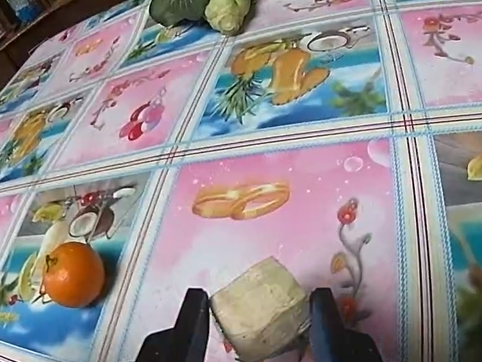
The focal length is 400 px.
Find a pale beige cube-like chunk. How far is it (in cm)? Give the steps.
Pixel: (261, 310)
Opposite edges: (226, 338), (299, 284)
Apparent span = √((299 − 226)² + (338 − 284)²) = 91 px
Real span ≈ 2.6 cm
Distance from the camera = focal length × real span ÷ apparent span = 400 × 2.6 ÷ 91 = 11.4 cm
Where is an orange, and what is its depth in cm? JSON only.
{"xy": [73, 276], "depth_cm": 18.0}
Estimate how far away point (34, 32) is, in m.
1.257
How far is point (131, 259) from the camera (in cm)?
20.6
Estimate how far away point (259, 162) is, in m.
0.218
